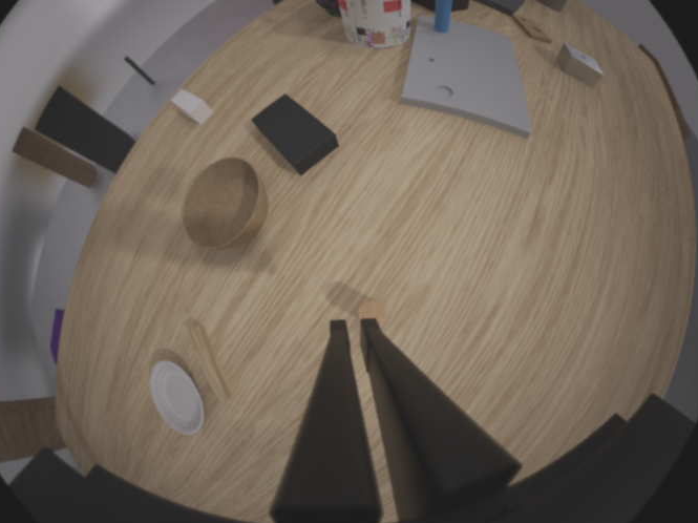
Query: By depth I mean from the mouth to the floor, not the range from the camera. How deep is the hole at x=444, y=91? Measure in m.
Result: 0.003 meters
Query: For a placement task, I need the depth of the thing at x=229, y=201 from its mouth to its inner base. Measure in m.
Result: 0.027 meters
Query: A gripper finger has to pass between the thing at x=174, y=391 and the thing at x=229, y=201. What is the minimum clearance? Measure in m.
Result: 0.116 meters
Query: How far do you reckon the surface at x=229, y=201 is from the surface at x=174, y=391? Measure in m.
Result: 0.203 meters
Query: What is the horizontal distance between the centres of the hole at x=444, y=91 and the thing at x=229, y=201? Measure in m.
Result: 0.229 meters
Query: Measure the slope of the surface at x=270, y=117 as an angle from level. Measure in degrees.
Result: 0°
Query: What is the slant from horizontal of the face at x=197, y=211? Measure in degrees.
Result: 75°
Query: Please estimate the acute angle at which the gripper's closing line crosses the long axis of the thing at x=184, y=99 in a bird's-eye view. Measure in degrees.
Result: 42°
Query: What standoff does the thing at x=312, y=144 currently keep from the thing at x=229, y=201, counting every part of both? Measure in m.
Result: 0.026 meters
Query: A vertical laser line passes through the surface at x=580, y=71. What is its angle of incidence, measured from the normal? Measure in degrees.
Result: 90°
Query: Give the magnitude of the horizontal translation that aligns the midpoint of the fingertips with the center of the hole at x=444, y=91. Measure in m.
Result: 0.218 meters
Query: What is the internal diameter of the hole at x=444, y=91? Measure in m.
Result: 0.017 meters
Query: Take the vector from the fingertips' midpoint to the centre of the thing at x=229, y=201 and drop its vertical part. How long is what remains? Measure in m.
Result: 0.147 meters
